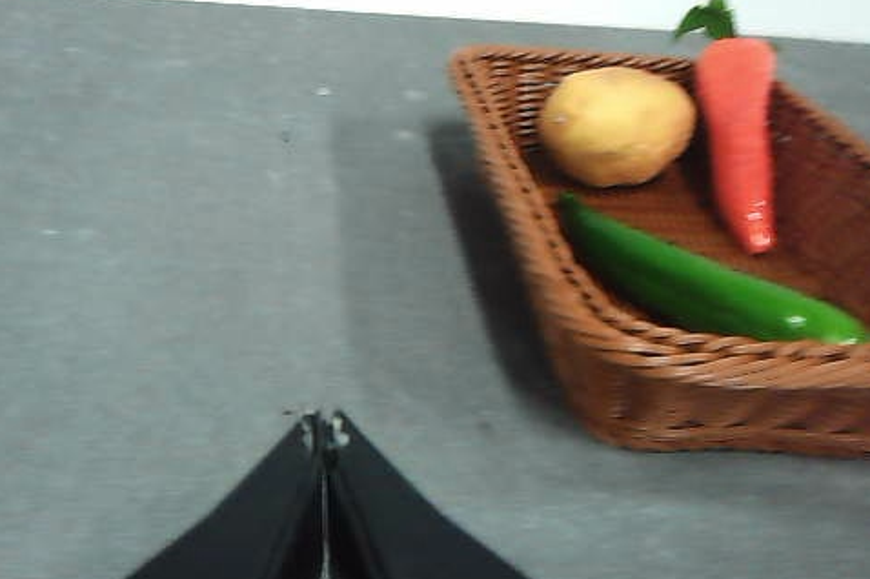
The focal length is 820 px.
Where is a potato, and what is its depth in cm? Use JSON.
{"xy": [619, 124], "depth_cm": 41.0}
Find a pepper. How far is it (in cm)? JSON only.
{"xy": [703, 284], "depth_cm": 32.5}
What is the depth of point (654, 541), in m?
0.266
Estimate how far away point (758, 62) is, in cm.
44.9
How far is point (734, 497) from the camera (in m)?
0.285
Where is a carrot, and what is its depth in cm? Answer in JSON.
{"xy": [739, 135], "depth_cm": 42.8}
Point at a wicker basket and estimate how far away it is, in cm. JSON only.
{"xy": [676, 383], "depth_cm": 24.7}
